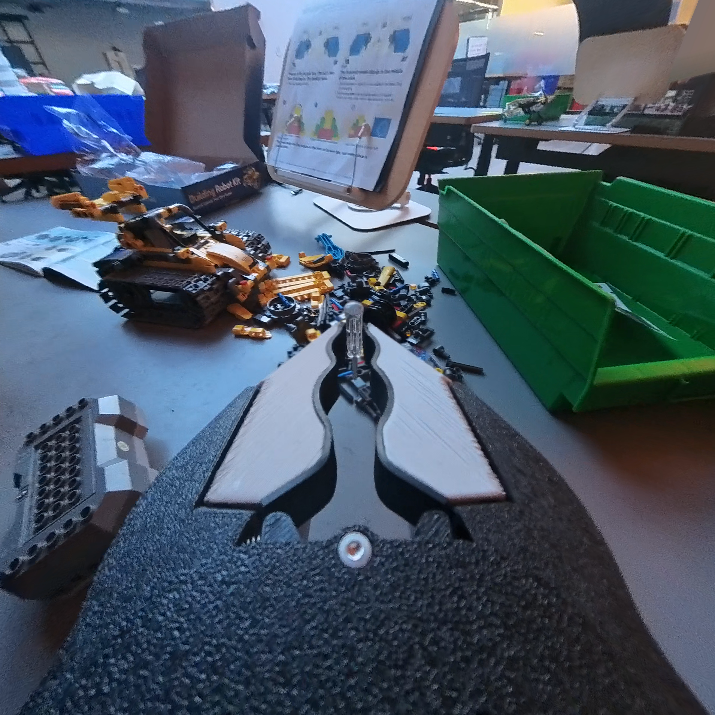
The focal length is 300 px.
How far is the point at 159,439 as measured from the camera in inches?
8.61

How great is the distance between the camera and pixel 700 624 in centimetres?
13.8

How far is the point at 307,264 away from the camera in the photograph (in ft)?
1.371

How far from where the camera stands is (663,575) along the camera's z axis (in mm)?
152

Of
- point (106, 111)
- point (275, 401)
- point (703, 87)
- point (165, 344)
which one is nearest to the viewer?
point (275, 401)

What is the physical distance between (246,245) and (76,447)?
0.276 meters

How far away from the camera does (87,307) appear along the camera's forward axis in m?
0.354

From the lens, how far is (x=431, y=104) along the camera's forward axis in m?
0.379

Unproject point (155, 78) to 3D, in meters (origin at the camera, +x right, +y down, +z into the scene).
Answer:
(-0.486, -0.674, 0.731)

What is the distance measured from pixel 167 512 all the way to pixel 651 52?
1.871 metres

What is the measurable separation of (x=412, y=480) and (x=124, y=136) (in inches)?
38.64

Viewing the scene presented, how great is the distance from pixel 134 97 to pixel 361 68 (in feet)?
2.290

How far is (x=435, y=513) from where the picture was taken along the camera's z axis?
0.062m

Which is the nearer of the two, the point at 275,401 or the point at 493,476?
the point at 493,476

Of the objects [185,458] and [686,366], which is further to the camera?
[686,366]

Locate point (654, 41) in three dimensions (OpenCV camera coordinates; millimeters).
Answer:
(1035, -1099, 1050)

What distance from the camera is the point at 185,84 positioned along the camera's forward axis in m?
0.716

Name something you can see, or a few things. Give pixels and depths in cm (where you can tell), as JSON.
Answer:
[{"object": "desk", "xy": [114, 367], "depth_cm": 27.6}, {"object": "loose bricks", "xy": [364, 293], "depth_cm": 35.0}, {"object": "clear pin", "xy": [353, 329]}]
